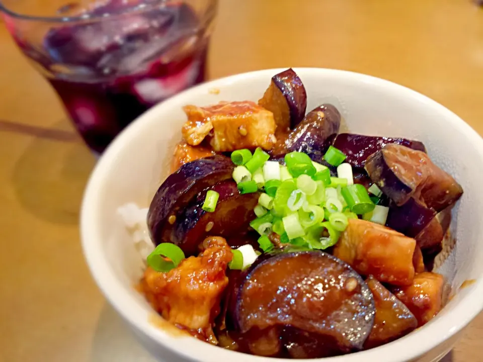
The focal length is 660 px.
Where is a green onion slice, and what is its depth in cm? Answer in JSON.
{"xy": [163, 254], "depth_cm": 21.1}
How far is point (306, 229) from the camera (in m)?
0.216
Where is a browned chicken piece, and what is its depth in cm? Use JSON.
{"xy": [191, 289], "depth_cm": 19.8}
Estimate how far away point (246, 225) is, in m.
0.226
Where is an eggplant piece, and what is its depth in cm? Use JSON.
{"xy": [306, 299], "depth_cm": 19.2}
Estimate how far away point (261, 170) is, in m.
0.230
